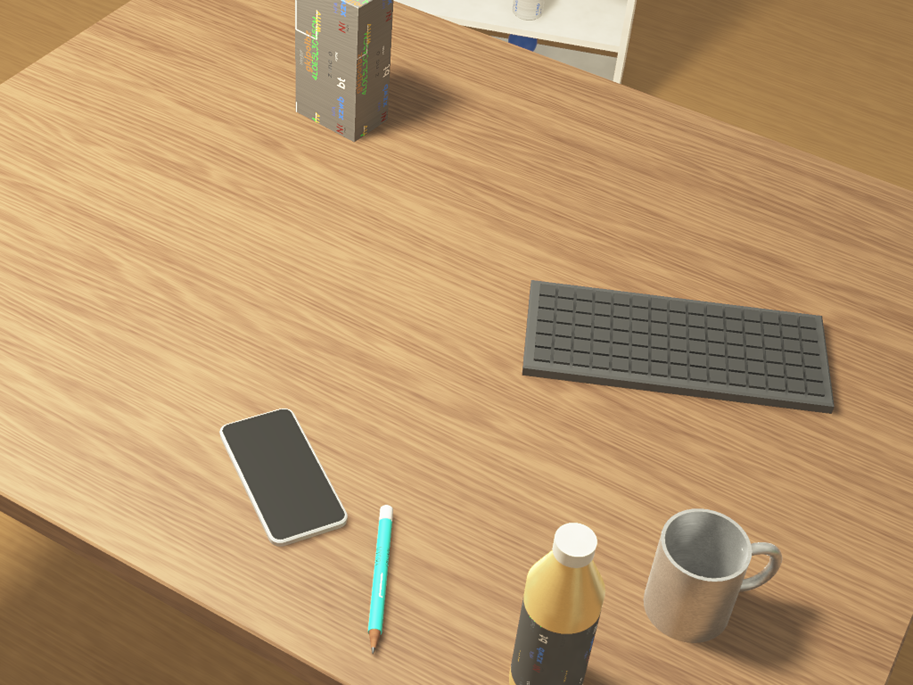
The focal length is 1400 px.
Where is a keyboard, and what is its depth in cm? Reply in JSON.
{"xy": [678, 346], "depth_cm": 137.9}
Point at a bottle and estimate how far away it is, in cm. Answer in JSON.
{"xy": [559, 612], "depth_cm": 100.2}
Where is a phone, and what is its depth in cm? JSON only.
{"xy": [283, 477], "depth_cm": 123.1}
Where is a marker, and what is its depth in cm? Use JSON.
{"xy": [380, 575], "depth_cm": 115.9}
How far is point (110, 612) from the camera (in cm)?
205.9
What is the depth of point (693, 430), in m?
1.322
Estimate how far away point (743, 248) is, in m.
1.525
